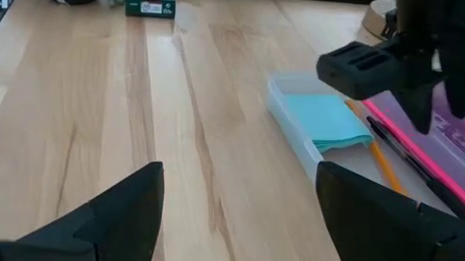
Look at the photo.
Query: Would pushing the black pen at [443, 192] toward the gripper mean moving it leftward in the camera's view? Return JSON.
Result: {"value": "yes"}
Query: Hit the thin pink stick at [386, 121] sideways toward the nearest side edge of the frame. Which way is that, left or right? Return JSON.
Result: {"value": "right"}
